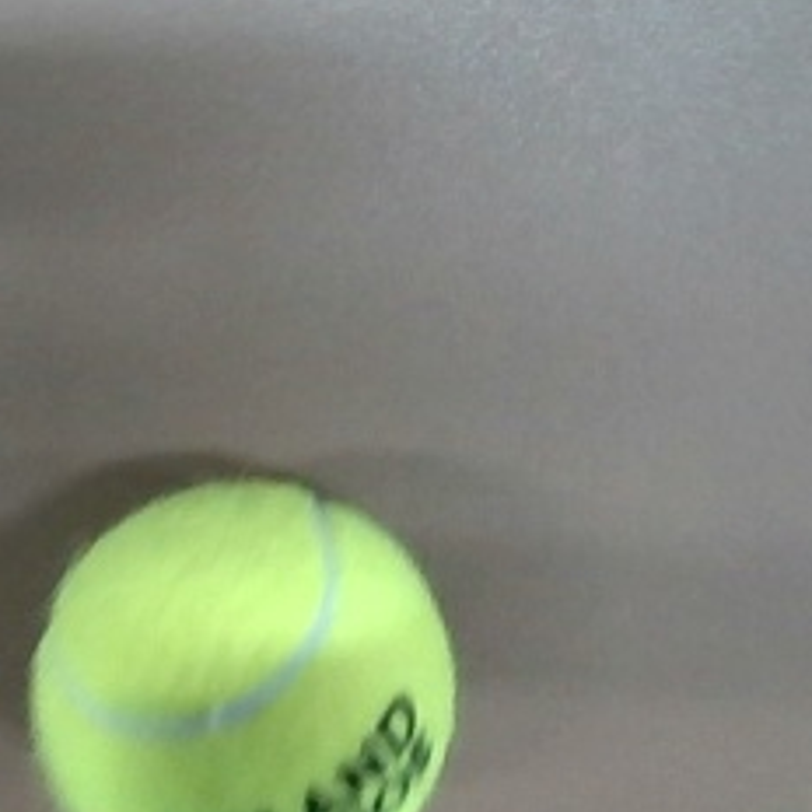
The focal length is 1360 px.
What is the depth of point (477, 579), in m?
0.25
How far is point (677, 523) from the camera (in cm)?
24.6
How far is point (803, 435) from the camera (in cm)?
24.2
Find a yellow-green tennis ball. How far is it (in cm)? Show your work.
Pixel: (246, 656)
Edges: (33, 696), (453, 696)
Apparent size = 453 − 33 = 420 px
Actual size ≈ 6.4 cm
Distance from the camera = focal length × actual size ÷ apparent size = 1360 × 6.4 ÷ 420 = 20.7 cm
